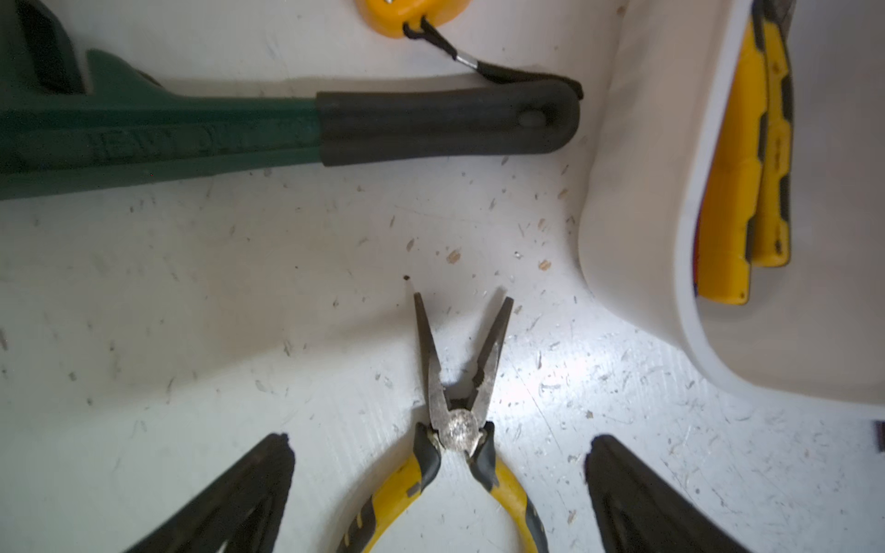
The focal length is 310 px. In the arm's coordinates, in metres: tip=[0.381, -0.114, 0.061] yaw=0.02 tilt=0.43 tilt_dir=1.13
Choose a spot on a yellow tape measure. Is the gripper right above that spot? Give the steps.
Yellow tape measure: pixel (392, 18)
Where the gripper would land: (423, 387)
Offset right in the image ≈ -0.011 m
Offset up in the image ≈ 0.133 m
Image right, in the arm's axes = (cos(yaw), sin(yaw)) = (cos(0.02), sin(0.02)) = (1.000, 0.020)
Image up, in the arm's axes = (-sin(yaw), cos(yaw)) = (-0.020, 1.000)
Move = offset right * image right + offset up * image up = -0.011 * (1.000, 0.020) + 0.133 * (-0.020, 1.000) = (-0.014, 0.133) m
New position = tip + move = (0.381, -0.114) + (-0.014, 0.133) = (0.367, 0.019) m
Length of the move = sqrt((-0.014)^2 + 0.133^2) = 0.134 m
Lined up (within 0.02 m)? 0.134 >= 0.02, so no
